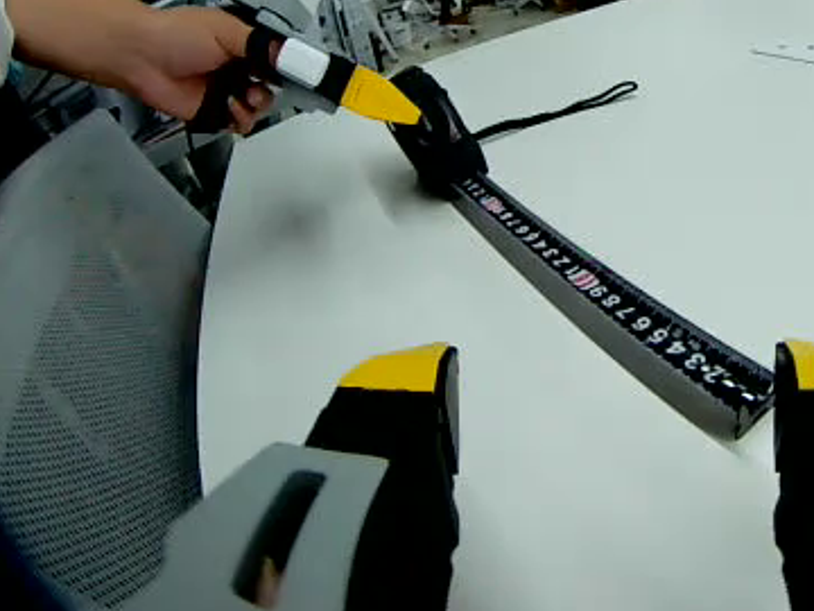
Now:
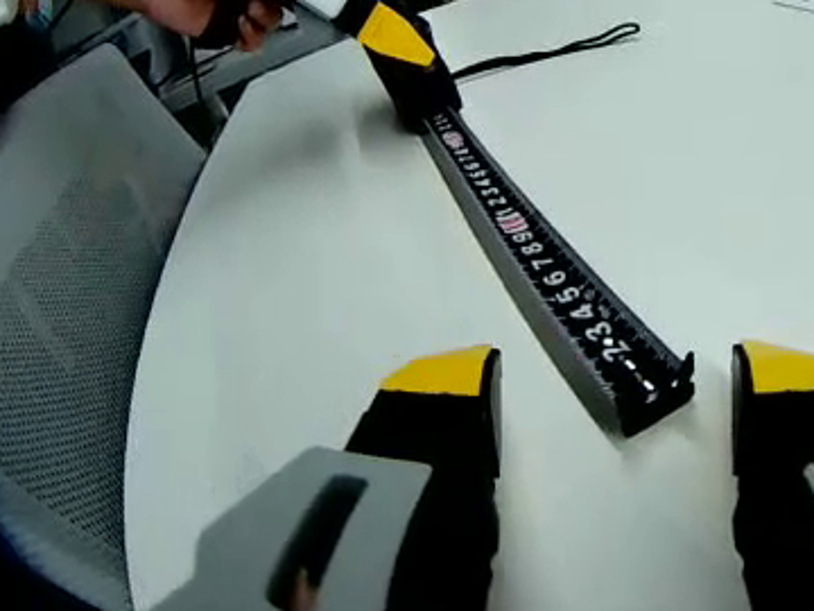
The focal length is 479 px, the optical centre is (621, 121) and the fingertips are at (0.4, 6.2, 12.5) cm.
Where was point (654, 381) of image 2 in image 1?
[753, 393]
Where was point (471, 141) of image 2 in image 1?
[512, 205]
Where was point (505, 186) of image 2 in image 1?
[563, 246]
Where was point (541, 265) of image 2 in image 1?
[625, 314]
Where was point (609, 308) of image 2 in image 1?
[698, 342]
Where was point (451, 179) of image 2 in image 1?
[499, 242]
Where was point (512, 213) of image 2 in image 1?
[580, 271]
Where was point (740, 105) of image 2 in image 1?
[747, 154]
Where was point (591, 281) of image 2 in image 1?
[676, 322]
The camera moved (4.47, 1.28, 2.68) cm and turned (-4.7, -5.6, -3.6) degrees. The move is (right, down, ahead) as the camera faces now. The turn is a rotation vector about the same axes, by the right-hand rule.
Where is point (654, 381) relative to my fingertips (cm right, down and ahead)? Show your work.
Same point in image 1: (753, 393)
Lens distortion: too large to triangulate
Depth by eye ~ 11.7 cm
Right of the camera ~ 0.9 cm
Down from the camera ~ 7.1 cm
From the fingertips = (right, down, depth) - fingertips = (0.9, 7.1, 11.7) - (0.4, 6.2, 12.5) = (0.5, 0.9, -0.8) cm
Between the fingers? yes
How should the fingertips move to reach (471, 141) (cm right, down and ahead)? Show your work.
Same point in image 1: (512, 205)
Lens distortion: small
Without the rotation = (512, 205) rotated by (4.7, 5.6, 3.6) degrees = (558, 159)
Shift in x = 558 - 471 = 87 px
Pixels from centre = 558 - 621 = -63 px
Depth = (focal length * move right - pixels from centre * move ahead) / shift = (479 * 4.47 - (-63) * 2.68) / 87 = (2141.13 - (-168.84)) / 87 = 2309.97 / 87 = 26.6 cm
Right of the camera ~ -8.6 cm
Down from the camera ~ 1.2 cm
From the fingertips = (right, down, depth) - fingertips = (-8.6, 1.2, 26.6) - (0.4, 6.2, 12.5) = (-9.0, -5.0, 14.1) cm
Between the fingers? no
